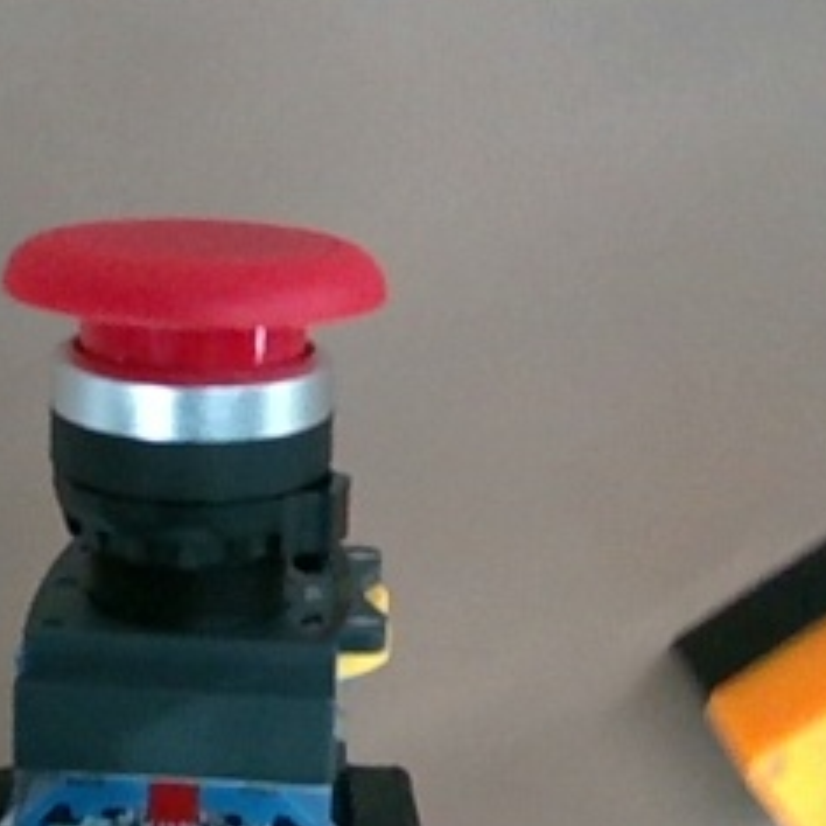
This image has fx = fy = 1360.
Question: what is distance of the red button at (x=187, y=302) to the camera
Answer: Around 13.4 centimetres

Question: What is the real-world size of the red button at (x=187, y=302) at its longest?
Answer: Around 3.9 centimetres

